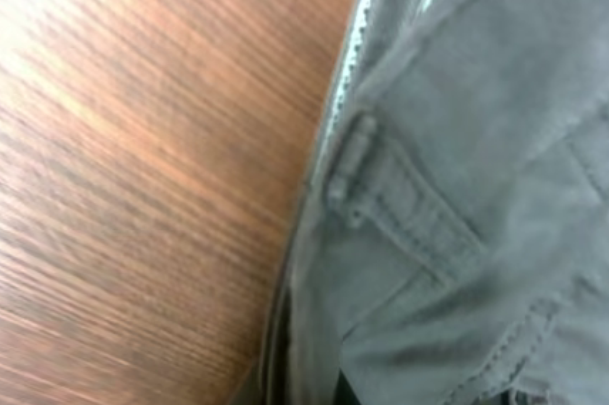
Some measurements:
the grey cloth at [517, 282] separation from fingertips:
8.4 cm.
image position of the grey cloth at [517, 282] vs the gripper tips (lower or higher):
Higher.
